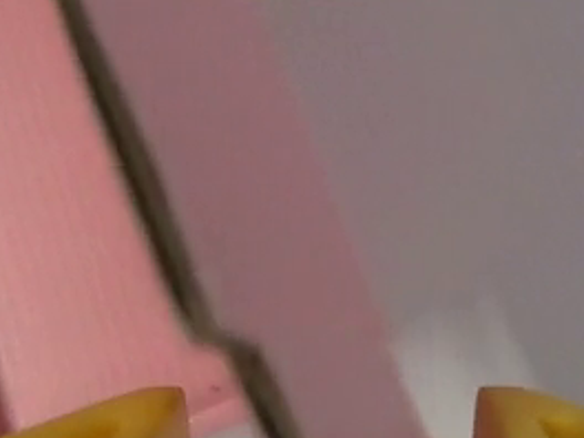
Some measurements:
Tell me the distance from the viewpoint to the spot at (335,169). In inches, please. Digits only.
8.1

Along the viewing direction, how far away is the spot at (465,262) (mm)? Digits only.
200

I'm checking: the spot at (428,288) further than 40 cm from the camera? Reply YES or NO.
NO.

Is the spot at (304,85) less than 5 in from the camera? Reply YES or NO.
NO.

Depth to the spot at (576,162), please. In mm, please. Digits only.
200

